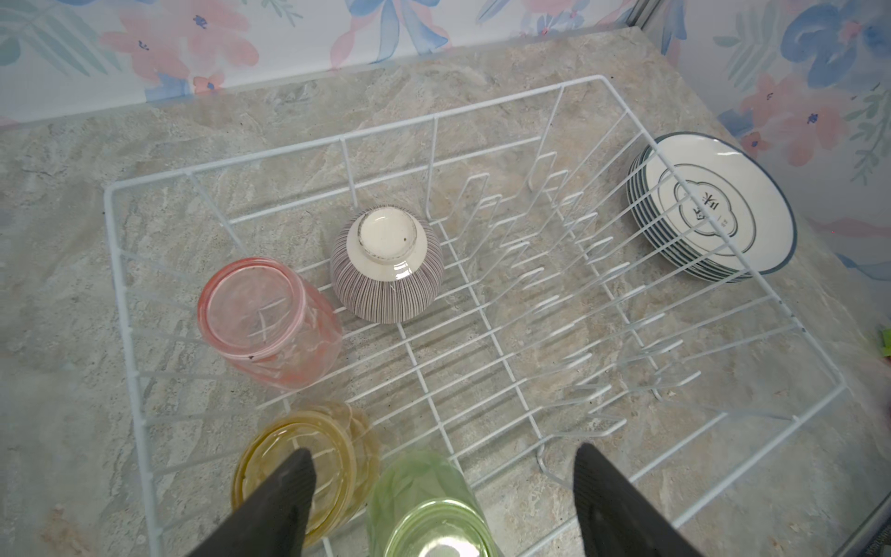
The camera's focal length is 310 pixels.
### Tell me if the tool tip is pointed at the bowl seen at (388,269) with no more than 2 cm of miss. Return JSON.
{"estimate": false}

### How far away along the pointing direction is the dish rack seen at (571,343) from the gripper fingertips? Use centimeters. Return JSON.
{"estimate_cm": 21.7}

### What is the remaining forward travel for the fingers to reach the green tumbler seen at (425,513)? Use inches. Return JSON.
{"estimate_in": 1.5}

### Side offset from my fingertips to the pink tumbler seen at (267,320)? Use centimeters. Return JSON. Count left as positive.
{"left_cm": 10.6}

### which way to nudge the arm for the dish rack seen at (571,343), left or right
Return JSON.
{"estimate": "right"}

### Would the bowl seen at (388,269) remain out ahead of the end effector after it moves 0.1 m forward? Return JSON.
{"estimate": true}

